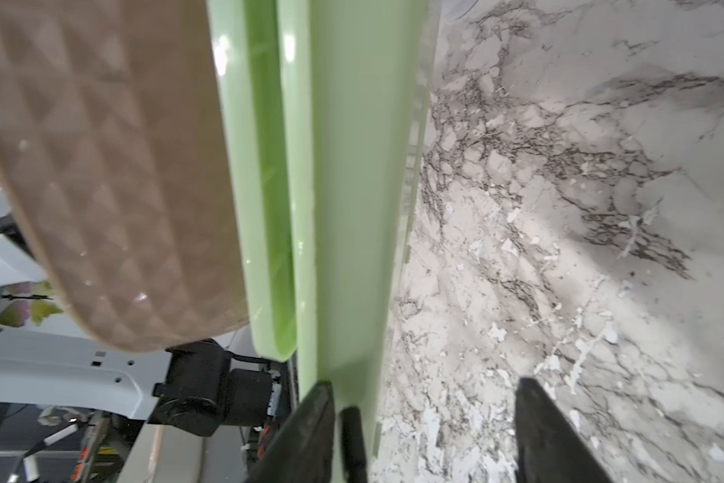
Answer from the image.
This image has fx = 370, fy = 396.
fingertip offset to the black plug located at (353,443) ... 16 millimeters to the left; 6 millimeters down; 6 millimeters back.
